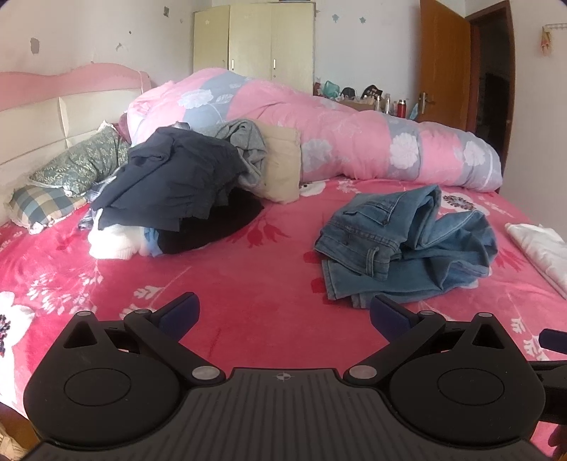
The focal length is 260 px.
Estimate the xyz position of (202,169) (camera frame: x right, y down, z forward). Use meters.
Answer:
(-0.155, -0.121, 0.474)

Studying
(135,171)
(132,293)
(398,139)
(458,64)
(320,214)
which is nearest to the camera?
(132,293)

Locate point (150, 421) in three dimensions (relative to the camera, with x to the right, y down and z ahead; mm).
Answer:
(-30, 41, 42)

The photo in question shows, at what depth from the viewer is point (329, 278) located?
40.8 cm

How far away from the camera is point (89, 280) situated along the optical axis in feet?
1.29

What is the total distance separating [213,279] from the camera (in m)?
0.43

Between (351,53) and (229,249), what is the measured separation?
2.52 metres

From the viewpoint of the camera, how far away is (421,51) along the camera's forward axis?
69.45 inches

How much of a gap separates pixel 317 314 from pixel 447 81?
8.453ft

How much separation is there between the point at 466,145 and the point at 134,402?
1.09 m

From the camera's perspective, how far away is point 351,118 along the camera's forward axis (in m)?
0.77

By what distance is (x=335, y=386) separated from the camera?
0.06m

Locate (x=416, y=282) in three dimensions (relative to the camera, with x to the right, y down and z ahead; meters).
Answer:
(0.209, 0.078, 0.382)

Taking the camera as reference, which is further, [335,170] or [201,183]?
[335,170]

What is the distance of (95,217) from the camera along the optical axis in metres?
0.46

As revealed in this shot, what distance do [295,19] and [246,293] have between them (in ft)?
7.50

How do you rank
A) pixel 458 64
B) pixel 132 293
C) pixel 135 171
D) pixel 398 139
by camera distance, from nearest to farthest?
pixel 132 293 < pixel 135 171 < pixel 398 139 < pixel 458 64

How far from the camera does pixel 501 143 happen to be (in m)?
1.75

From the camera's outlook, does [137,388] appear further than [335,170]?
No

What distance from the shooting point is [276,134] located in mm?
723

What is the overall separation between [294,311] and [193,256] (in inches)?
9.18

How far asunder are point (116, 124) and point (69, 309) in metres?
1.05

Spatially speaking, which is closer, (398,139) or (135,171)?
(135,171)
